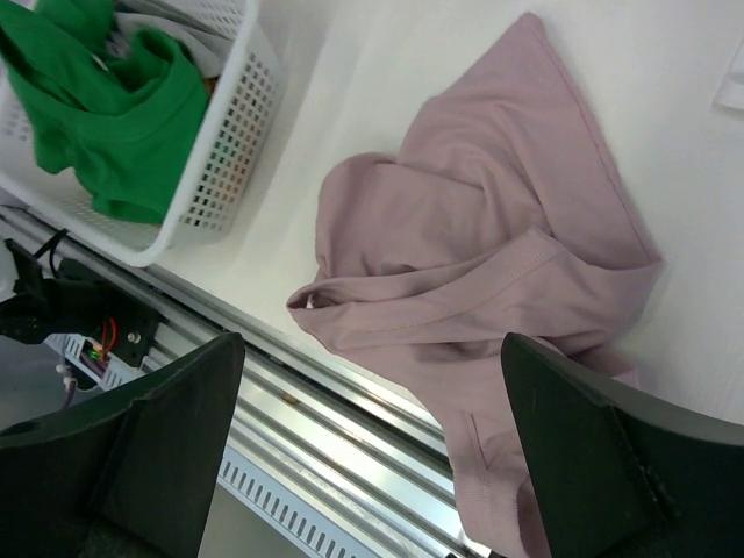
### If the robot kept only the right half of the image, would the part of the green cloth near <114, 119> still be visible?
no

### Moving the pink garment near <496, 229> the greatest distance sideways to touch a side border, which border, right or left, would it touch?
left

